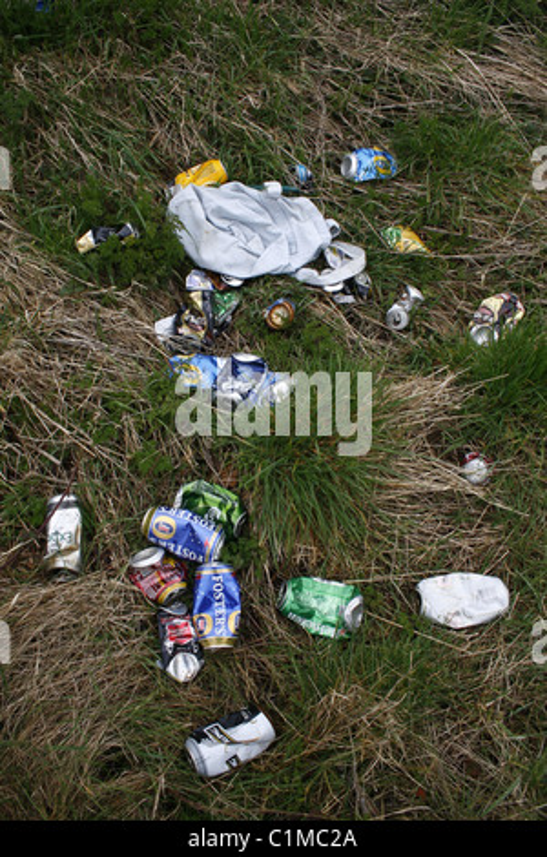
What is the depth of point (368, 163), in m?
2.838
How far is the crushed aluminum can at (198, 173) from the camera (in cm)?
267.8
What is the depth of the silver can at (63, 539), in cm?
198.5
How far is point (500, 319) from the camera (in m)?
2.605
